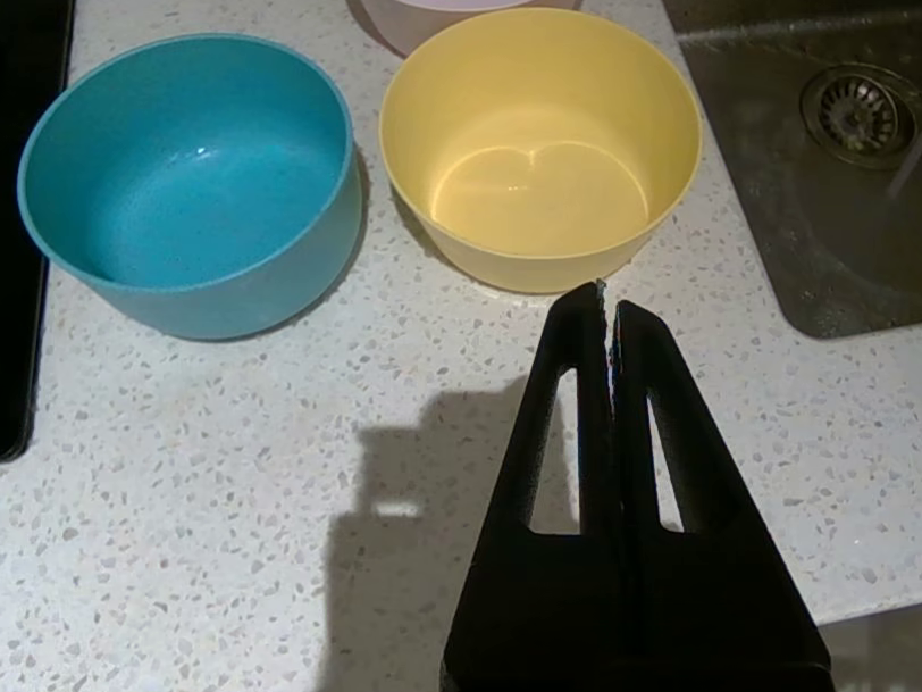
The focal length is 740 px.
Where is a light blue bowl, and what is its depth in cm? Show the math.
Pixel: (186, 173)
Endpoints: (164, 41), (213, 338)
Size in the image = √((213 − 164)² + (338 − 41)²) = 301 px
Actual size ≈ 11.5 cm
Depth = focal length × actual size ÷ size in the image = 740 × 11.5 ÷ 301 = 28.3 cm
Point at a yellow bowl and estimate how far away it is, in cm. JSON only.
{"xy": [539, 113], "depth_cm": 31.5}
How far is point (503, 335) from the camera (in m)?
0.28
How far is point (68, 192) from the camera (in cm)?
26.1
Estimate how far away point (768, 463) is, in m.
0.26
